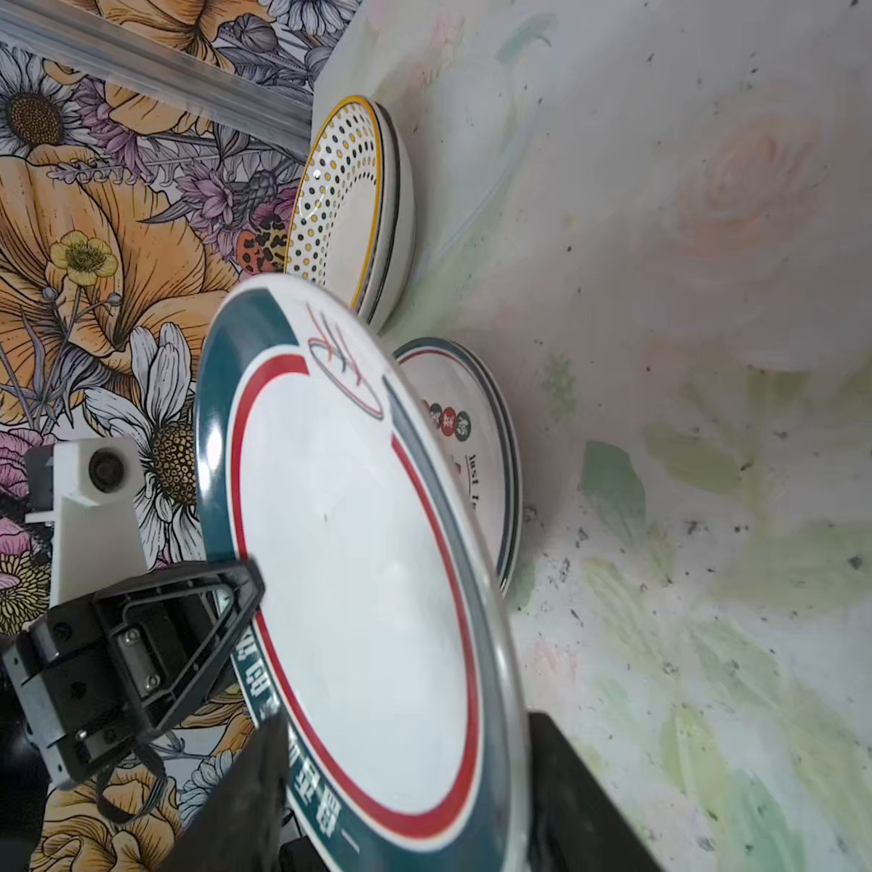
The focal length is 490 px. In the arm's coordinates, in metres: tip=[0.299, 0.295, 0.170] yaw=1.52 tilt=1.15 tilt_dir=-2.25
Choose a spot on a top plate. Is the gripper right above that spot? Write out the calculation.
Top plate: pixel (376, 652)
Where the gripper would land: (787, 637)
Gap right in the image ~ -0.057 m
Gap up in the image ~ 0.000 m
Image right, in the arm's axes = (cos(yaw), sin(yaw)) = (cos(1.52), sin(1.52)) = (0.051, 0.999)
Image up, in the arm's axes = (-sin(yaw), cos(yaw)) = (-0.999, 0.051)
Move = gap right * image right + gap up * image up = -0.057 * (0.051, 0.999) + 0.000 * (-0.999, 0.051) = (-0.003, -0.057) m
Goal = tip + move = (0.299, 0.295) + (-0.003, -0.057) = (0.296, 0.238) m
Length of the move = sqrt((-0.003)**2 + (-0.057)**2) = 0.057 m
Lined up (within 0.02 m)? 0.057 >= 0.02, so no
